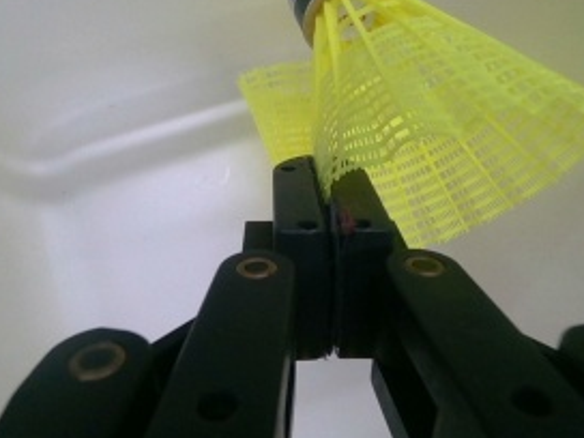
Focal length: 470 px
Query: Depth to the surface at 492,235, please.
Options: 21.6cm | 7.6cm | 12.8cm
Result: 21.6cm
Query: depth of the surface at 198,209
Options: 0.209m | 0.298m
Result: 0.209m
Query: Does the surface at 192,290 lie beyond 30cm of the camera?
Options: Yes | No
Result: No
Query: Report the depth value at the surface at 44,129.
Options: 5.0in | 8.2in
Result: 8.2in
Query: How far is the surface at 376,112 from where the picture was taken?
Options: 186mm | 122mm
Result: 122mm
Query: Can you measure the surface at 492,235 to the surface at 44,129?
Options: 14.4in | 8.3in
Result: 8.3in
